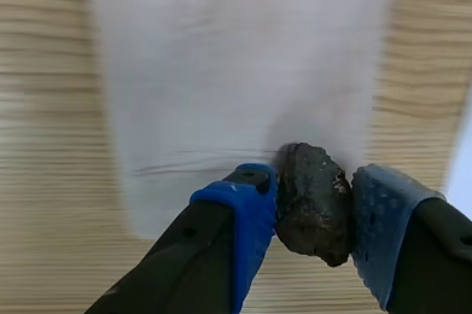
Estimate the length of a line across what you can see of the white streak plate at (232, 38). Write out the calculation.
Real size ≈ 6.6 cm
Opposite edges: (99, 59), (378, 59)
Apparent size = 378 − 99 = 279 px
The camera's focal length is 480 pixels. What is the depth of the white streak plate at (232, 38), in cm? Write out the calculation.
Depth = focal length × real size / apparent size = 480 × 6.6 / 279 = 11.4 cm
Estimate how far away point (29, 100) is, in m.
0.116
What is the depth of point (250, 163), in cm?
12.3
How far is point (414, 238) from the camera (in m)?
0.107
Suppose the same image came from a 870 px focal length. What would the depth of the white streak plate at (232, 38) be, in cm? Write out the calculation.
Depth = focal length × real size / apparent size = 870 × 6.6 / 279 = 20.6 cm
